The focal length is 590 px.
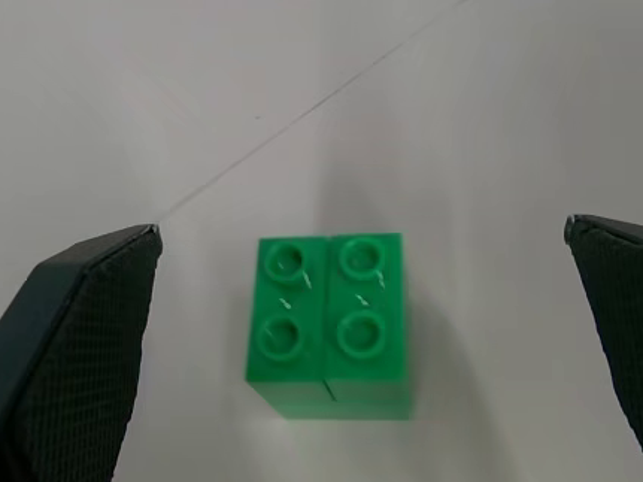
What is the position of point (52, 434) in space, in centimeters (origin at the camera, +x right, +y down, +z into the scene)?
(-2.9, 2.1, 6.3)

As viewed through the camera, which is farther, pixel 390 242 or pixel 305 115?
pixel 305 115

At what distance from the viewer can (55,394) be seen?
0.063 m

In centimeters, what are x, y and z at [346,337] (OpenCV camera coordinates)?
(0.5, 1.9, 11.6)

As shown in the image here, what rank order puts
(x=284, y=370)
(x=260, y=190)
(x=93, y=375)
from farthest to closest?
(x=260, y=190) → (x=284, y=370) → (x=93, y=375)

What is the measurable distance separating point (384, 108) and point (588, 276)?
0.106m

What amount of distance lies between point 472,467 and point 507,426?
12mm

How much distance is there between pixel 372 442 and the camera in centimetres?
13.9

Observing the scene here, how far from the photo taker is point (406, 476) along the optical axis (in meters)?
0.135

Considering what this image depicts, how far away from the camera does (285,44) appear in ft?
0.687

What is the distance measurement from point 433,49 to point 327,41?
3.8 centimetres

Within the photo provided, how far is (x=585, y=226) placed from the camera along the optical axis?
0.319ft

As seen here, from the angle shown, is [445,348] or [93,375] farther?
[445,348]

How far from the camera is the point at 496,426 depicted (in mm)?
136

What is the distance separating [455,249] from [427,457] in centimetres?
5.4

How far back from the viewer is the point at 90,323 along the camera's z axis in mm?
72

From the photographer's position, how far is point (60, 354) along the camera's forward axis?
64 millimetres

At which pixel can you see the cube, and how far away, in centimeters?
(328, 326), 11.8 centimeters
